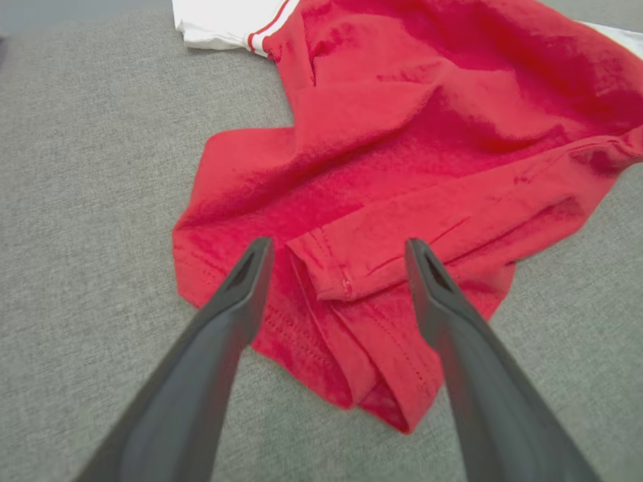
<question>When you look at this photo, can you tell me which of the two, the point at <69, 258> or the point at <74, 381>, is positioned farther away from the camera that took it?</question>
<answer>the point at <69, 258></answer>
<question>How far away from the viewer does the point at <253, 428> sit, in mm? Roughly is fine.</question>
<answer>131 millimetres</answer>
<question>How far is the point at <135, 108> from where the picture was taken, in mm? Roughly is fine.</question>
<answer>204 millimetres</answer>
